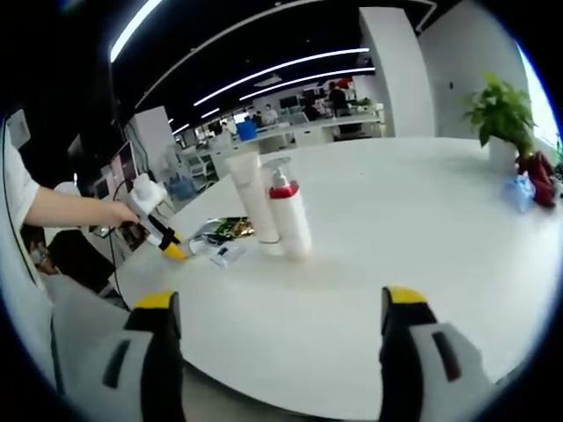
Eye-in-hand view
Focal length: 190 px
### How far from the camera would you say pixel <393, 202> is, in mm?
361

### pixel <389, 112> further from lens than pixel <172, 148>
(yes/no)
No.

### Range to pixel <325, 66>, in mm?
4217

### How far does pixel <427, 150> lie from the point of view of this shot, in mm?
587

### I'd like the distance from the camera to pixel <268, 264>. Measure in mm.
313

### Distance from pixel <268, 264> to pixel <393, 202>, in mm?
303

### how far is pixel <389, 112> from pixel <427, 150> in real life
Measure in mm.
2064

